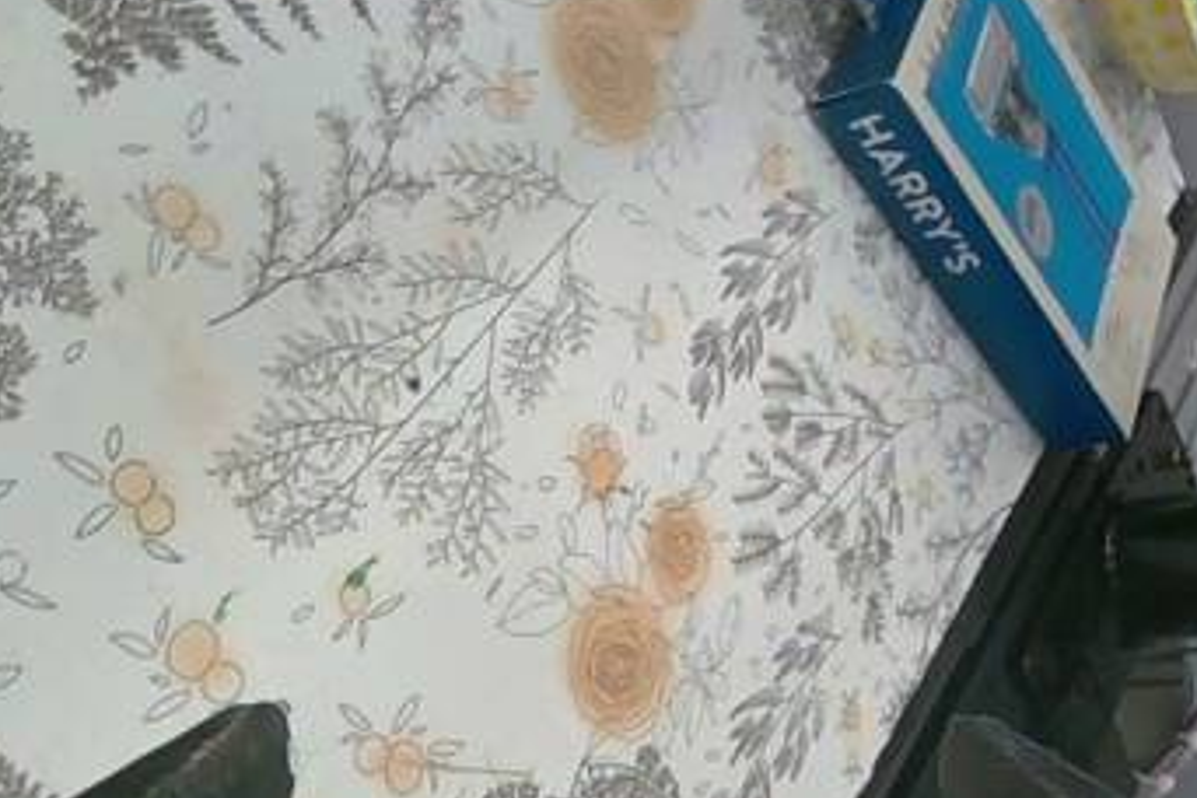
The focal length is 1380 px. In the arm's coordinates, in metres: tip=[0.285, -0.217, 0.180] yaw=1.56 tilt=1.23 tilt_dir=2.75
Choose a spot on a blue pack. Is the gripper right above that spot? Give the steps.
Blue pack: pixel (957, 106)
Spot straight below the gripper: (5, 777)
Error right in the image ≈ 0.285 m
Error up in the image ≈ 0.237 m
Image right, in the arm's axes = (cos(yaw), sin(yaw)) = (cos(1.56), sin(1.56)) = (0.011, 1.000)
Image up, in the arm's axes = (-sin(yaw), cos(yaw)) = (-1.000, 0.011)
Move = error right × image right + error up × image up = 0.285 × (0.011, 1.000) + 0.237 × (-1.000, 0.011) = (-0.234, 0.288) m
Target = tip + move = (0.285, -0.217) + (-0.234, 0.288) = (0.051, 0.071) m
Length of the move = √((-0.234)² + 0.288²) = 0.371 m
Lined up (within 0.02 m)? 0.371 ≥ 0.02, so no
